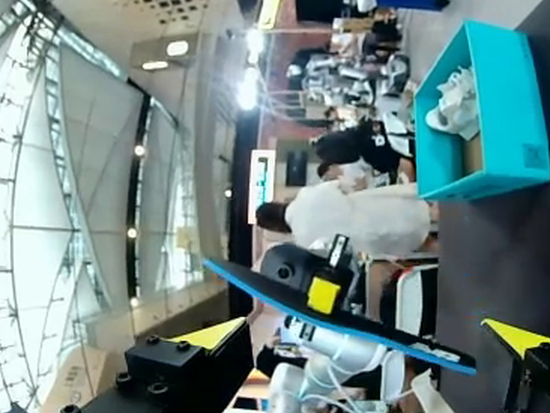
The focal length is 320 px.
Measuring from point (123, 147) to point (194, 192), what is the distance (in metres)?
2.076

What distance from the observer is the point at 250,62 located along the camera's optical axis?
6.632 meters

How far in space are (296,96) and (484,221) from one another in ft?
21.616

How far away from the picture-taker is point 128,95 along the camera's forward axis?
5648mm

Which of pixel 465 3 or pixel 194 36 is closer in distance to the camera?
pixel 465 3

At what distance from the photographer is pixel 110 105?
517.5cm

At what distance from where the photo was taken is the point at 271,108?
23.084 ft

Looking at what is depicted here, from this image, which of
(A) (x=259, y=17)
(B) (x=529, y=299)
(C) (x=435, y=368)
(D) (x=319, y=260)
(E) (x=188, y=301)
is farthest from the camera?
(E) (x=188, y=301)

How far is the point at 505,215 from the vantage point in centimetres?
52.5

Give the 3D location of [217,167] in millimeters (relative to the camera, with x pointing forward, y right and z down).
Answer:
(7550, -1422, -921)

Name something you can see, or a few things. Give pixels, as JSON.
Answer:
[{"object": "insole", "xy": [344, 319]}]

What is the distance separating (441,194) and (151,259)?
6.449 m

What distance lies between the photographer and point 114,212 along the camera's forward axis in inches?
214.01

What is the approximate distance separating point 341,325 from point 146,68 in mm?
7358

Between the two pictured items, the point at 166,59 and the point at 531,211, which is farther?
the point at 166,59

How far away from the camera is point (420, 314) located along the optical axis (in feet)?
4.770

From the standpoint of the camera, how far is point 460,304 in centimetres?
73.5

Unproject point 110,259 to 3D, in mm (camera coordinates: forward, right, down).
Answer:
(5224, -3097, 907)
